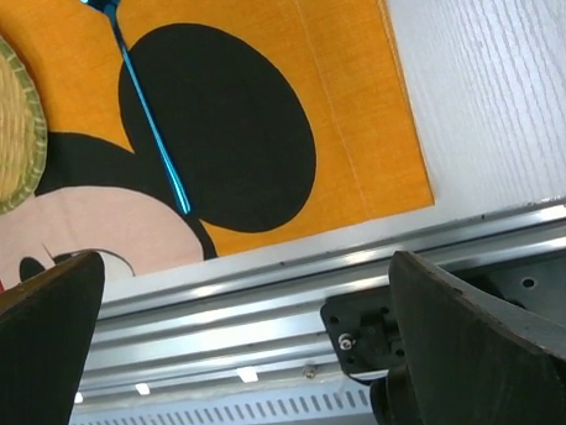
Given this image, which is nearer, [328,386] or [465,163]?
[465,163]

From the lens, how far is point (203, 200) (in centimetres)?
37.0

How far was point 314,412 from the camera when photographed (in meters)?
0.441

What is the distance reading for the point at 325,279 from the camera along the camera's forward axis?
0.385 metres

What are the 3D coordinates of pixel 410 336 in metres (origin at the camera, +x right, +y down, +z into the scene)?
(0.034, 0.033, 0.134)

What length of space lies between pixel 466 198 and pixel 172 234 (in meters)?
0.222

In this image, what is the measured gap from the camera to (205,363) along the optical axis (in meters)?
0.444

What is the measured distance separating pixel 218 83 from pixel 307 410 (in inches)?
11.70

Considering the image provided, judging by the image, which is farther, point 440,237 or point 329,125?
point 440,237

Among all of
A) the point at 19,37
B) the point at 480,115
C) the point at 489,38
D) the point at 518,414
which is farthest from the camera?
the point at 19,37

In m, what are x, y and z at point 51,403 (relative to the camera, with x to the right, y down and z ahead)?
(-0.053, 0.044, 0.110)

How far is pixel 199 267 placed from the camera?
1.310ft

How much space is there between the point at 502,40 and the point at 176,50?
20.7 cm

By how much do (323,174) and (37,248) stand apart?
26.7cm

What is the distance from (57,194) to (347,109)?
0.248 meters

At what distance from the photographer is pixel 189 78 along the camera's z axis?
1.083 feet

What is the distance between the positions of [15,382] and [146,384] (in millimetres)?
410

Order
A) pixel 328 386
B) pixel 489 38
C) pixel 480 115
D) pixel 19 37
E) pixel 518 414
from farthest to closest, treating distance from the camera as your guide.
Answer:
pixel 328 386 → pixel 19 37 → pixel 480 115 → pixel 489 38 → pixel 518 414

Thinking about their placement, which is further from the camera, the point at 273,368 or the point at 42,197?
the point at 273,368

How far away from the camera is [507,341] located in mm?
85

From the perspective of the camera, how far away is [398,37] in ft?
0.979

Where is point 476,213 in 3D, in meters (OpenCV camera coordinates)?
(0.132, 0.000, 0.338)

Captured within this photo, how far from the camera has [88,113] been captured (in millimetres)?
355
